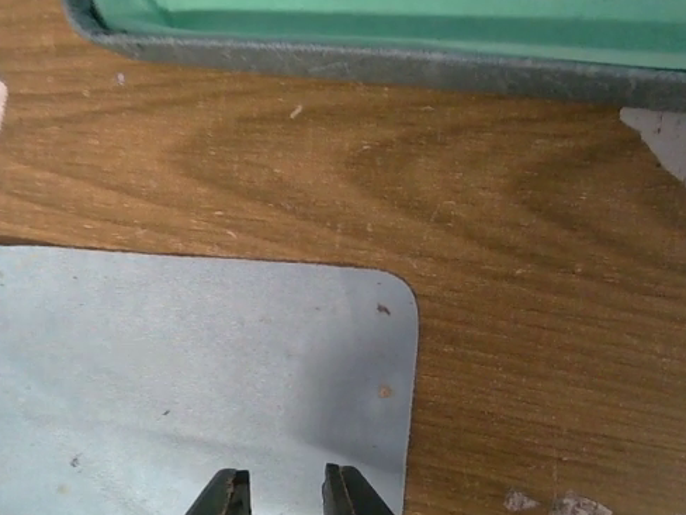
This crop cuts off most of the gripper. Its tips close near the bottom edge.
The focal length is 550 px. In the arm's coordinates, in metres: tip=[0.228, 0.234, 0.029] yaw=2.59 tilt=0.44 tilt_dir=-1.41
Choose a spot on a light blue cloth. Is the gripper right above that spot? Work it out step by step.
Light blue cloth: at (78, 386)
Spot straight below the gripper: (315, 456)
Gap right in the image: about -0.058 m
Gap up in the image: about 0.012 m
Image right, in the arm's axes = (cos(yaw), sin(yaw)) = (cos(2.59), sin(2.59)) = (-0.852, 0.524)
Image up, in the arm's axes = (-sin(yaw), cos(yaw)) = (-0.524, -0.852)
Move = gap right * image right + gap up * image up = -0.058 * (-0.852, 0.524) + 0.012 * (-0.524, -0.852) = (0.043, -0.041) m
New position = tip + move = (0.228, 0.234) + (0.043, -0.041) = (0.271, 0.193) m
Distance to move = sqrt(0.043^2 + (-0.041)^2) = 0.059 m
Lined up (within 0.02 m)? 0.059 >= 0.02, so no
